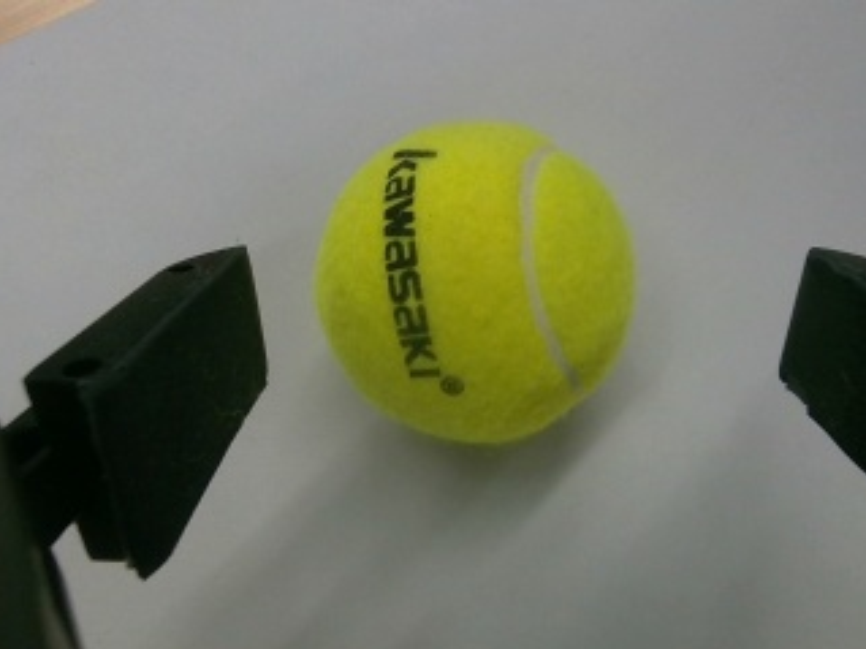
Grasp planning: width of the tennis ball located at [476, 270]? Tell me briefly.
About 58 mm.
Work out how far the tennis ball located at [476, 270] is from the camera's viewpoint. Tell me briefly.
93 mm.
